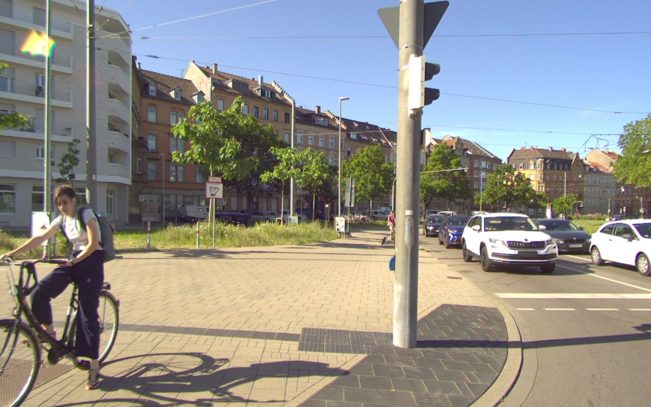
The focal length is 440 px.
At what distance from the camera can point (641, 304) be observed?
794 centimetres

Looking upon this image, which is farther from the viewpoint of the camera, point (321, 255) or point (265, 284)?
point (321, 255)

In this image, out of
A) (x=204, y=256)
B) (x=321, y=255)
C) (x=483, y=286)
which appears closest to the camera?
(x=483, y=286)

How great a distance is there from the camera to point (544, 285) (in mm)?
10032

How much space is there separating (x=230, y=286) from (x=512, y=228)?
340 inches

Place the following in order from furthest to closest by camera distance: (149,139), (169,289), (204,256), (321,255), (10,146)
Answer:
1. (149,139)
2. (10,146)
3. (321,255)
4. (204,256)
5. (169,289)

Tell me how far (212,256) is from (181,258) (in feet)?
3.68

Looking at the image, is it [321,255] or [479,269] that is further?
[321,255]

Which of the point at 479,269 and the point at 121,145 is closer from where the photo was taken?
the point at 479,269

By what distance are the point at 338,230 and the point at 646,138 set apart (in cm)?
6217

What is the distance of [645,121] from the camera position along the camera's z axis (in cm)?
7069

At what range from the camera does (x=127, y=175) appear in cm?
4058

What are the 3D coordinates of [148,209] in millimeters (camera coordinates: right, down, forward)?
(-23209, 686, 55119)

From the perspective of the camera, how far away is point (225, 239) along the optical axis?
1776 centimetres

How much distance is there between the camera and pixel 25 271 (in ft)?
10.1

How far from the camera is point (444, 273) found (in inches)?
448

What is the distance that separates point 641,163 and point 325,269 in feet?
231

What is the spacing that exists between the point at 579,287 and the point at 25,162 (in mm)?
37412

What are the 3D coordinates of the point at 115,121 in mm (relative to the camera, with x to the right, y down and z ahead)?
(-20108, -7549, 40331)

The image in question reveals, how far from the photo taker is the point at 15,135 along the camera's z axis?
31.7 m

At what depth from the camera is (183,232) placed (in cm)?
1828

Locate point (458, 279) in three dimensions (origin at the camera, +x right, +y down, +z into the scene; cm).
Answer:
(306, 171, 1042)

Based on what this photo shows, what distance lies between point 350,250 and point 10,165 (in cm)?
2987
